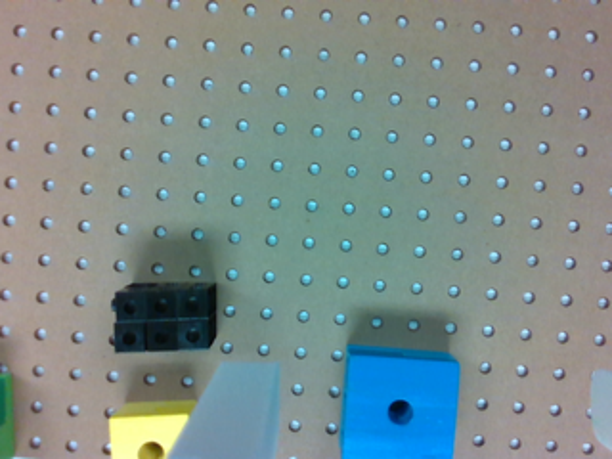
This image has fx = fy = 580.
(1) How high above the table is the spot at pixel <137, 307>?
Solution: approximately 3.7 cm
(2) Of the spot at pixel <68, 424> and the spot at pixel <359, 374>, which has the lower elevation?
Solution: the spot at pixel <68, 424>
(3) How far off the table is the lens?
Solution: approximately 40.0 cm
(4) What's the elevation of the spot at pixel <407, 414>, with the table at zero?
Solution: approximately 2.2 cm
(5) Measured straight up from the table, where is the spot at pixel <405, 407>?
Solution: approximately 1.6 cm
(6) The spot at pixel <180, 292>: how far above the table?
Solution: approximately 3.8 cm
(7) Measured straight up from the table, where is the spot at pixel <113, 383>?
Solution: approximately 0.0 cm
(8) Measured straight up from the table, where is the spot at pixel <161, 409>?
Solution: approximately 1.8 cm
